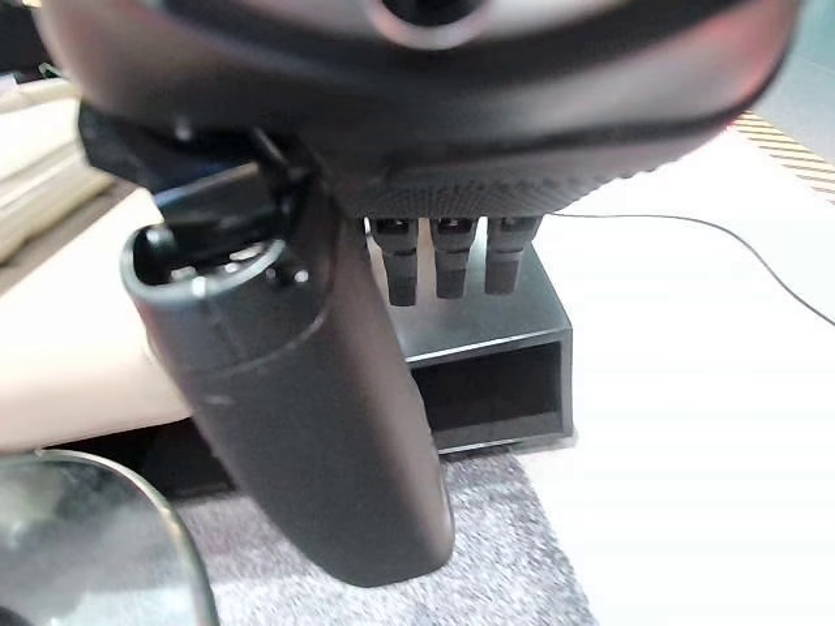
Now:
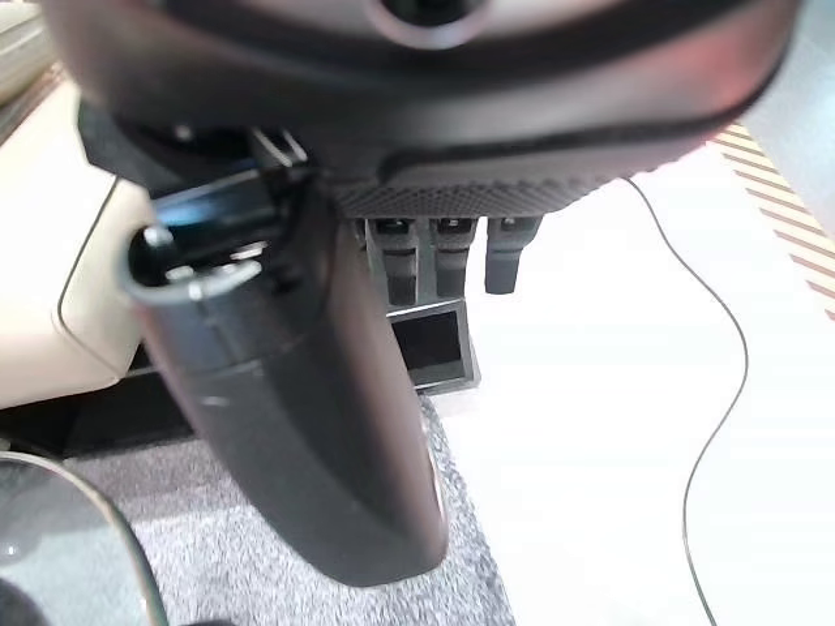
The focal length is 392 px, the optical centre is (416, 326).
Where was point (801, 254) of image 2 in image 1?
out of view
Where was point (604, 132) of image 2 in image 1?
on the gripper
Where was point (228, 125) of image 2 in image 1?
on the gripper
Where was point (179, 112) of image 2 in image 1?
on the gripper
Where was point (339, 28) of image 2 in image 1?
on the gripper
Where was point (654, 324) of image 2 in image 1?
[797, 373]
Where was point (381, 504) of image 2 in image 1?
on the gripper
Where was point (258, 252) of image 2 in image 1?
moved
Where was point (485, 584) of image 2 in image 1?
out of view
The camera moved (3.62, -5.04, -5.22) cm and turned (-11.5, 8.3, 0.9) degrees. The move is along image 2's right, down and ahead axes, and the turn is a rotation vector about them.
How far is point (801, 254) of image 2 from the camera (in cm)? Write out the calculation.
Same point in image 1: out of view, so can't triangulate
Depth by eye ~ 62.7 cm
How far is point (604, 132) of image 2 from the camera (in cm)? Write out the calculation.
Same point in image 1: it moves with the camera, so can't triangulate
Depth by eye ~ 5.1 cm
